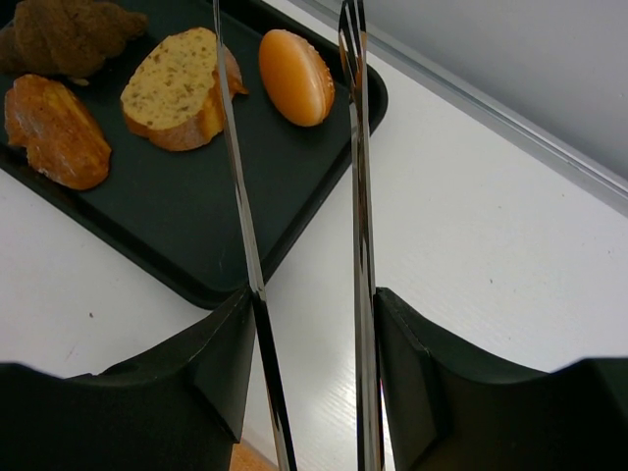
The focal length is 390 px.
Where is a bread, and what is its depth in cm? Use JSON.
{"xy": [171, 97], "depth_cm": 31.0}
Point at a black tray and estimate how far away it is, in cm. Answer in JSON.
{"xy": [164, 210], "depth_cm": 31.2}
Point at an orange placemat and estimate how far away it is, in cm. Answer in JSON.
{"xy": [247, 456], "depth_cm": 25.9}
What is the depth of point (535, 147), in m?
0.346
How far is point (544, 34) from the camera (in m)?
0.305
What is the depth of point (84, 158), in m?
0.299
